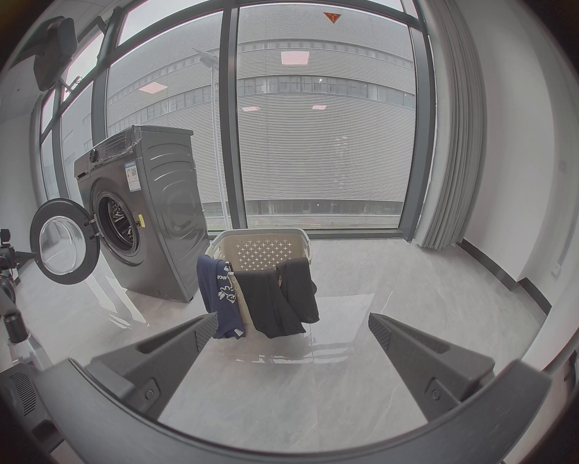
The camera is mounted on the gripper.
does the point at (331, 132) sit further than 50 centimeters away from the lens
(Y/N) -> Y
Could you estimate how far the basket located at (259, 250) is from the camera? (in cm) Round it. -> 75 centimeters, roughly.
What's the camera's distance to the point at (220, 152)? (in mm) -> Somewhere near 1066 millimeters.
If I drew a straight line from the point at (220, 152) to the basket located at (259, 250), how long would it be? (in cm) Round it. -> It's about 82 centimeters.
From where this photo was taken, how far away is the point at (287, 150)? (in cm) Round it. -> Roughly 113 centimeters from the viewpoint.
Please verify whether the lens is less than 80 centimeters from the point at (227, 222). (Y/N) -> N
